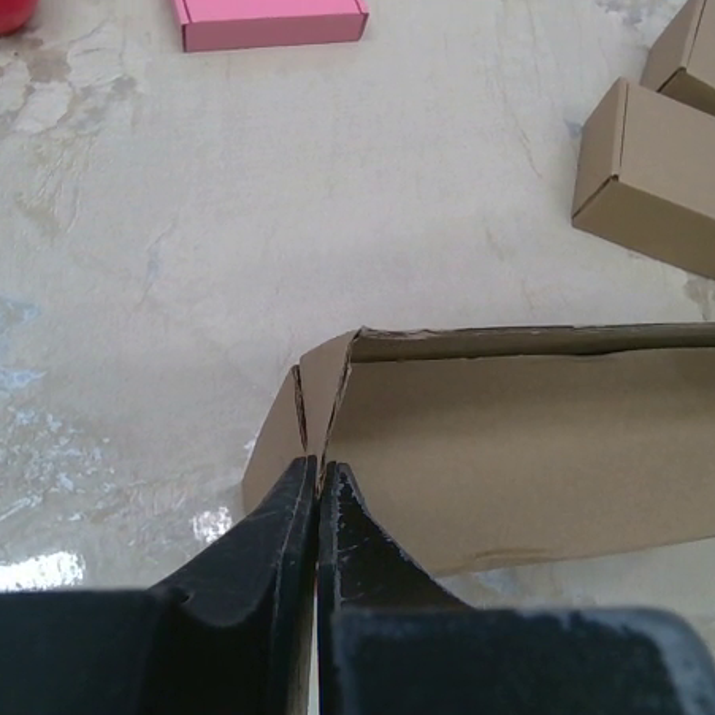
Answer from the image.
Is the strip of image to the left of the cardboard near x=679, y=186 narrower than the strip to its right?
No.

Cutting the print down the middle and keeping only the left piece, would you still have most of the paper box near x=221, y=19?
Yes.

